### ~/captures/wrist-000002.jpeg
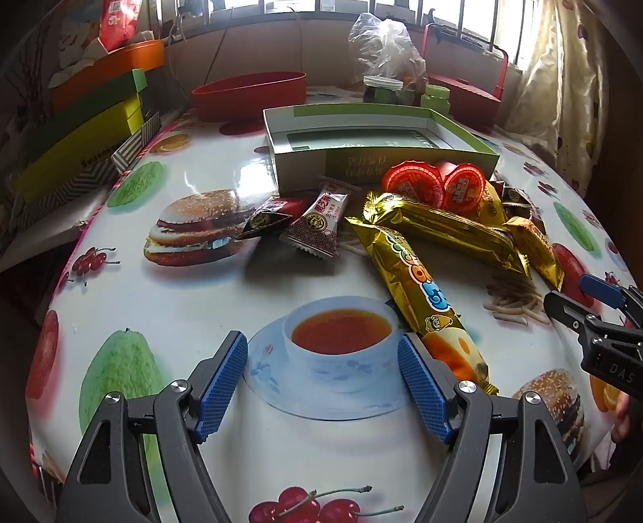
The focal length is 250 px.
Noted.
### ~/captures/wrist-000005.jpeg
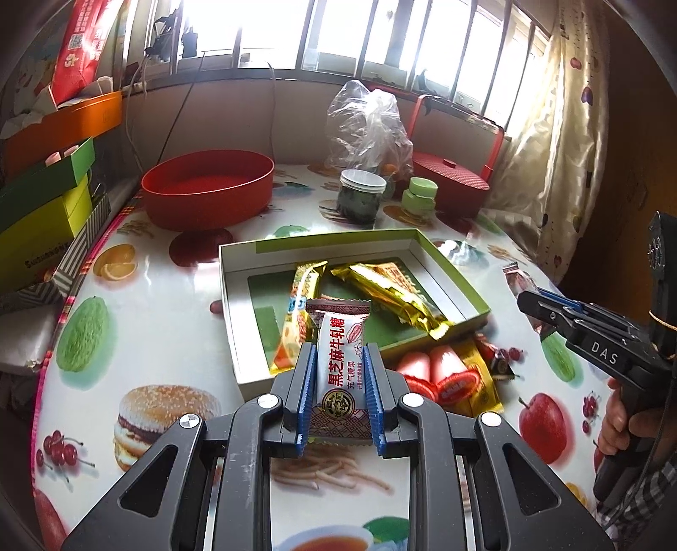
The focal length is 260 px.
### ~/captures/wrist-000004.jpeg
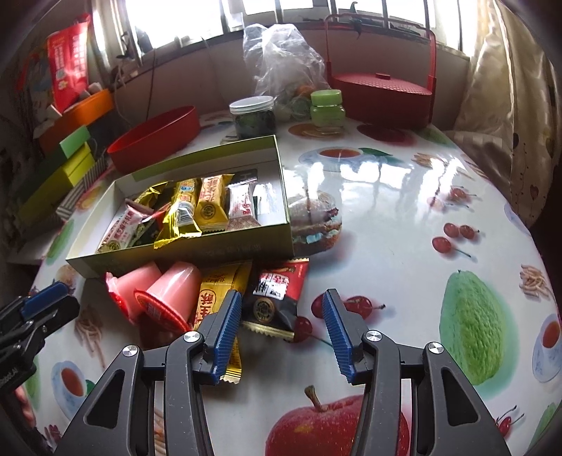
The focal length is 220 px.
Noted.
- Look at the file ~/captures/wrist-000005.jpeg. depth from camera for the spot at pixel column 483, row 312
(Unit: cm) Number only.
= 23.1
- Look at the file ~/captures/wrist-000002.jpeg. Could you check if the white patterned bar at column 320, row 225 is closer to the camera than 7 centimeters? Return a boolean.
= False
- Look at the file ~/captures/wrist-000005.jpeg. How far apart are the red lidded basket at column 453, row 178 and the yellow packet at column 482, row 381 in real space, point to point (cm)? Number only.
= 40.5
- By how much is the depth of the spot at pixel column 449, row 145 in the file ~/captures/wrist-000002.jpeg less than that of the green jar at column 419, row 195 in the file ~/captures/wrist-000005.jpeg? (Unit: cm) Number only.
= 12.0
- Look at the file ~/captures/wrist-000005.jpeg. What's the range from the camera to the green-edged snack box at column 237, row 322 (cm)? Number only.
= 21.7
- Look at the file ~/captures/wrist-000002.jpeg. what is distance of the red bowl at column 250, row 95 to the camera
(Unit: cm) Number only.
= 30.7
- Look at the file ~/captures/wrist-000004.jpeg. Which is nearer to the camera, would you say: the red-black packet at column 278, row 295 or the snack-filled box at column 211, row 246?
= red-black packet
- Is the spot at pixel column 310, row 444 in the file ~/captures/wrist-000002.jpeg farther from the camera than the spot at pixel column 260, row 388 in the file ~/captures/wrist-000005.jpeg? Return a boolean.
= False
